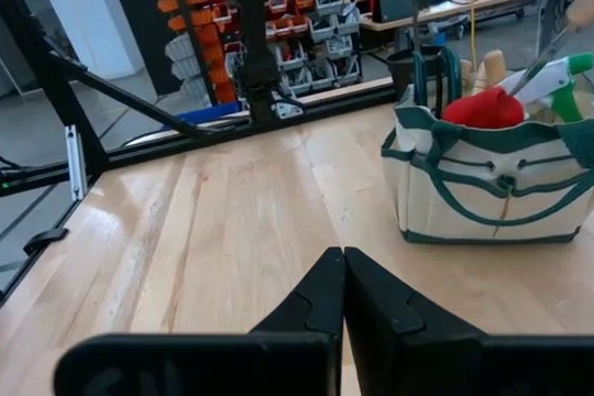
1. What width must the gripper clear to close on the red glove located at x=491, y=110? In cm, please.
roughly 2.9 centimetres
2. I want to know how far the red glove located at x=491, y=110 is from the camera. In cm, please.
roughly 28.0 centimetres
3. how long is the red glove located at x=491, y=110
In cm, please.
roughly 6.2 centimetres
